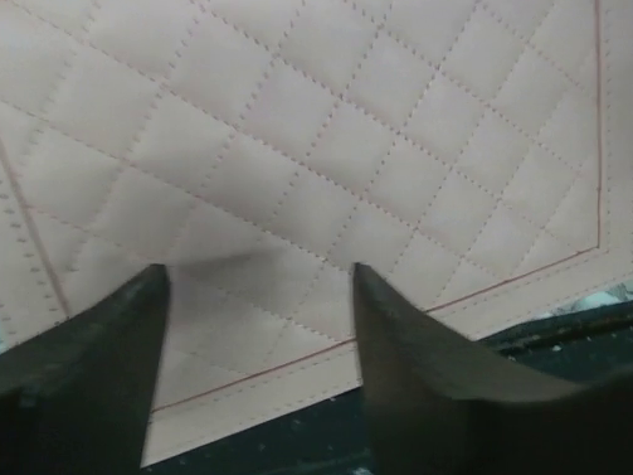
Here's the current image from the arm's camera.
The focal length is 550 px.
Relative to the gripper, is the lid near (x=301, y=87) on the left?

No.

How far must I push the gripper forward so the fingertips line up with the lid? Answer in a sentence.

In the pointing direction, the distance still to close between the jaws and the lid is 4.6 cm.

